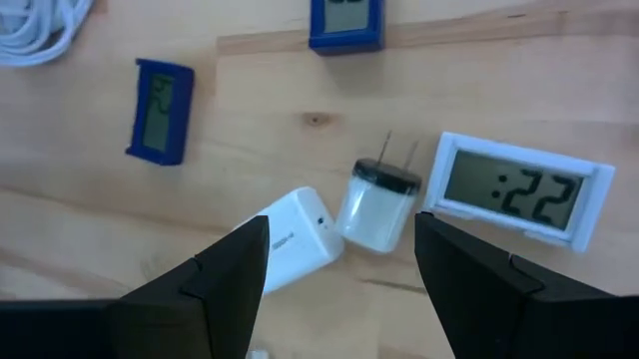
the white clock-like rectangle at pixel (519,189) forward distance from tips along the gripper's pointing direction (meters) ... 0.026
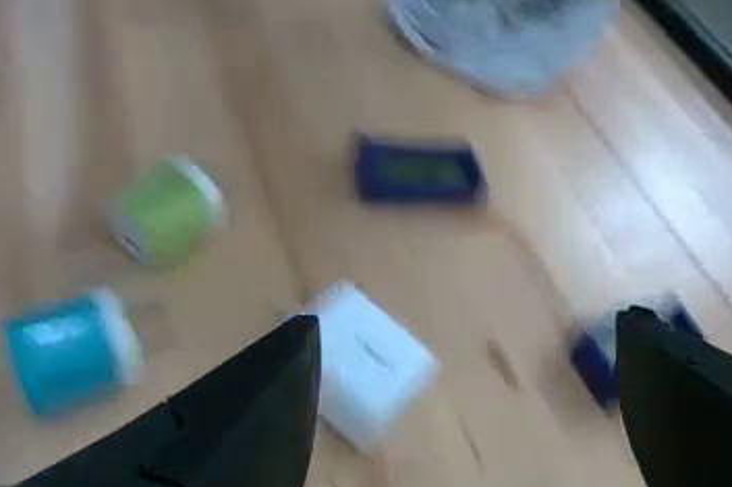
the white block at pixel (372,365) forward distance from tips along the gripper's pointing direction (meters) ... 0.109
